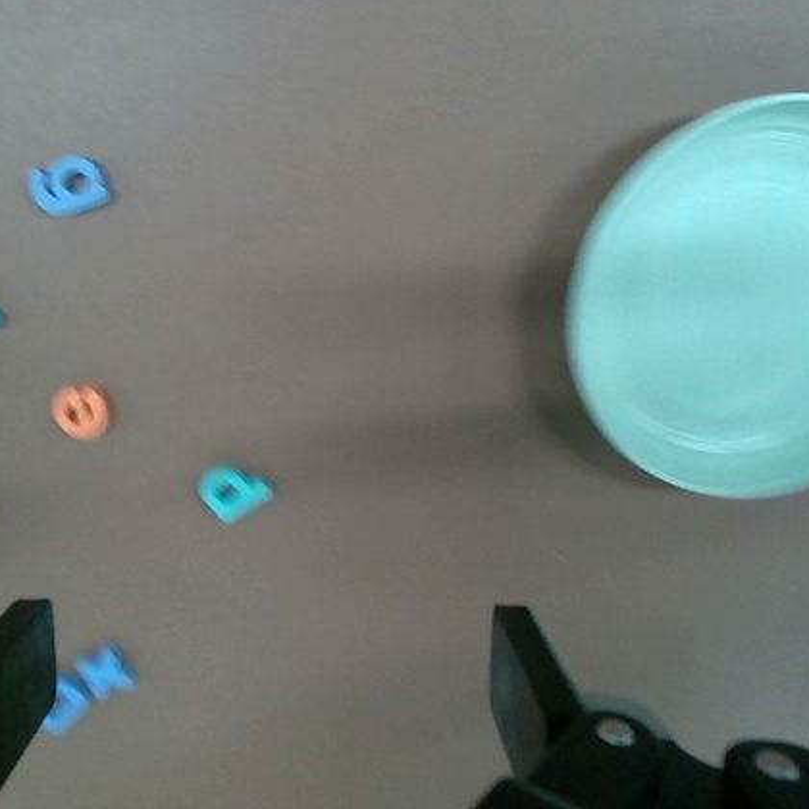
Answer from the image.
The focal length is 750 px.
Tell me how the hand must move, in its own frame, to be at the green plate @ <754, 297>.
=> Right 23.0 cm, up 6.1 cm and forward 22.0 cm.
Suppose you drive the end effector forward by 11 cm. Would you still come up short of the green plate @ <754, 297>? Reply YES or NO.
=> YES.
